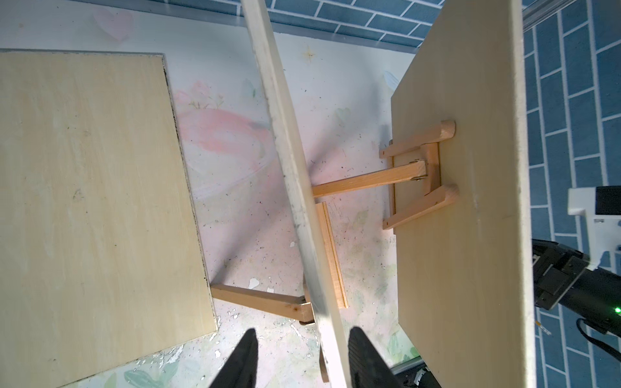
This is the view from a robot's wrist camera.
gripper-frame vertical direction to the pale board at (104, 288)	down
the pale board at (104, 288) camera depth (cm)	33
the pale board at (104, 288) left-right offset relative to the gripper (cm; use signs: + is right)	-30
